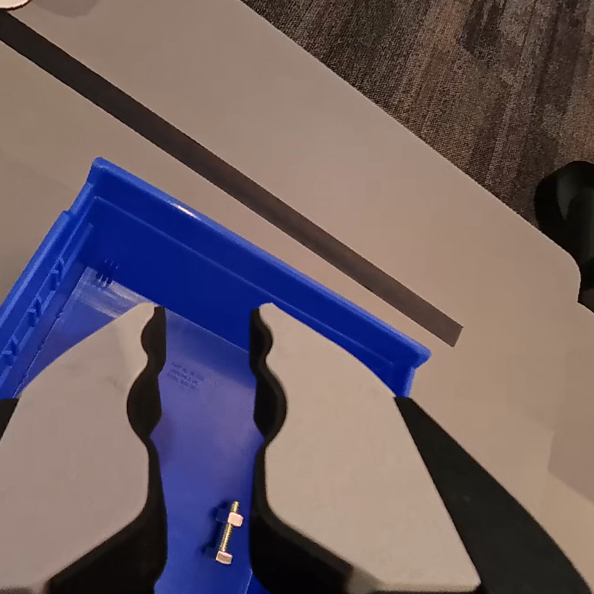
[request] which of the blue bin seen at column 238, row 265 and the spot at pixel column 536, row 362 does the camera see from farther away
[reply] the spot at pixel column 536, row 362
[request] Find the real distance, not the image one, between the spot at pixel column 525, row 296 and the blue bin seen at column 238, row 265. Report lengths in centimeters.
[reply] 35.0 cm
[request] What's the spatial distance between the spot at pixel column 511, row 421 and the spot at pixel column 536, row 362 in centimeters?
[reply] 7.1 cm
[request] Depth reading at the spot at pixel column 170, row 395 in centimeters?
[reply] 31.7 cm
[request] Which would the camera see as farther away: the spot at pixel column 63, row 519 or the spot at pixel column 436, row 413?
[reply] the spot at pixel column 436, row 413
[request] When you look at this photo, can you tell me which of the two, the spot at pixel column 214, row 561 or the spot at pixel column 511, row 421, is positioned farther away from the camera that took it?
[reply] the spot at pixel column 511, row 421
[request] At what distance from the camera does the spot at pixel column 525, row 296 appear in centimeters?
[reply] 52.7 cm
